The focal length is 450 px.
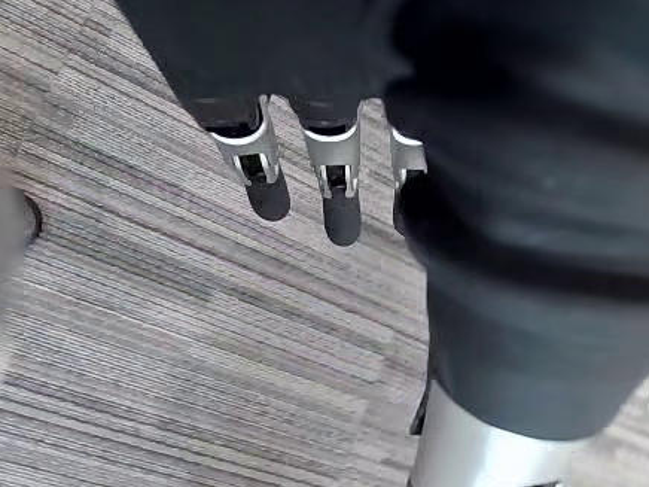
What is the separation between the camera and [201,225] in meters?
0.56

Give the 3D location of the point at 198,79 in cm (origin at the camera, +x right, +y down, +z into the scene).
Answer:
(-2.0, -2.6, 8.1)

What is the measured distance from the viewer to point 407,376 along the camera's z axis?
23.24 inches

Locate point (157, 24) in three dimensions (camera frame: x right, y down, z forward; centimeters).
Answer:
(-2.2, -2.9, 7.0)

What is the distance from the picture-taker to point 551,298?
0.179 ft

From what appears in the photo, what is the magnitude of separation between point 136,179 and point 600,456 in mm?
801

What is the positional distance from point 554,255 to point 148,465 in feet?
1.90

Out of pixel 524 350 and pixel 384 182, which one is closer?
pixel 524 350

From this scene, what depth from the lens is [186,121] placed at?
567mm

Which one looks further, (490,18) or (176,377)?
(176,377)

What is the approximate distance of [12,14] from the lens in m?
0.54

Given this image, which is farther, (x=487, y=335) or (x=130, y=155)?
(x=130, y=155)

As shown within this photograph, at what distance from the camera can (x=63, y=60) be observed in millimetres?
547

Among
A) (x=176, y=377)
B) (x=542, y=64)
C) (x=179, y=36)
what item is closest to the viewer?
(x=542, y=64)

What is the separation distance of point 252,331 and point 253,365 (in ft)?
0.14

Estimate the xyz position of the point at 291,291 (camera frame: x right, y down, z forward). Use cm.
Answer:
(-4.2, 6.2, 57.2)

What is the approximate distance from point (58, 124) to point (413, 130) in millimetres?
568

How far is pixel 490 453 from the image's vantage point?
7.6 centimetres

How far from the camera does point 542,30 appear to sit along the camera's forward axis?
0.04 metres

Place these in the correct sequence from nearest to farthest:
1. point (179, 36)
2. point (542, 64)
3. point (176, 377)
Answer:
point (542, 64) → point (179, 36) → point (176, 377)

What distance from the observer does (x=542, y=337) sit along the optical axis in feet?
0.19

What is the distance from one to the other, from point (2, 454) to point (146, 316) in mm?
196
